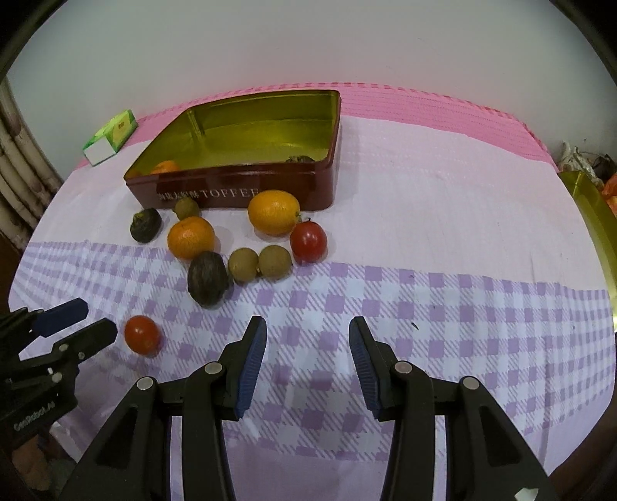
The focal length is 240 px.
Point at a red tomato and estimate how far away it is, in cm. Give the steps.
Location: (307, 239)
Endpoints: (303, 222), (314, 262)
Apparent size = √((314 − 303)² + (262 − 222)²) = 41 px
True size ≈ 3.0 cm
Distance from the camera = focal length × true size / apparent size = 240 × 3.0 / 41 = 17.6 cm
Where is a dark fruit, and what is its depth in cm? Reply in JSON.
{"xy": [208, 279], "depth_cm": 15.2}
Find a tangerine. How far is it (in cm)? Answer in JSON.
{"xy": [191, 235], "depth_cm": 16.5}
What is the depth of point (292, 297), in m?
0.166
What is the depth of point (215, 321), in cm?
16.2
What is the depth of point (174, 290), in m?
0.179
